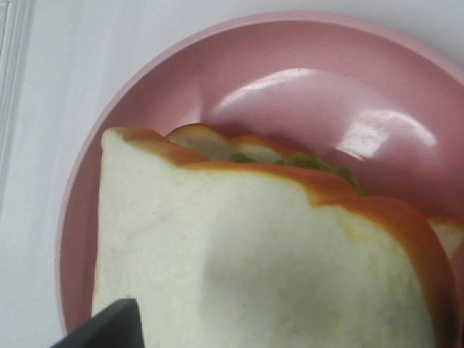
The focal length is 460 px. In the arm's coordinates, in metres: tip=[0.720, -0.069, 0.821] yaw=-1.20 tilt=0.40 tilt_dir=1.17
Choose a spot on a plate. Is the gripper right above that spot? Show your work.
Plate: at (341, 87)
Going straight down, the gripper lands at: (345, 260)
Error right in the image ≈ -0.001 m
Error up in the image ≈ 0.071 m
Image right, in the arm's axes = (cos(yaw), sin(yaw)) = (cos(-1.20), sin(-1.20)) = (0.362, -0.932)
Image up, in the arm's axes = (-sin(yaw), cos(yaw)) = (0.932, 0.362)
Move = error right × image right + error up × image up = -0.001 × (0.362, -0.932) + 0.071 × (0.932, 0.362) = (0.066, 0.027) m
Target = tip + move = (0.720, -0.069) + (0.066, 0.027) = (0.786, -0.042) m
Length of the move = √(0.066² + 0.027²) = 0.071 m
Lined up (within 0.02 m)? 0.071 ≥ 0.02, so no
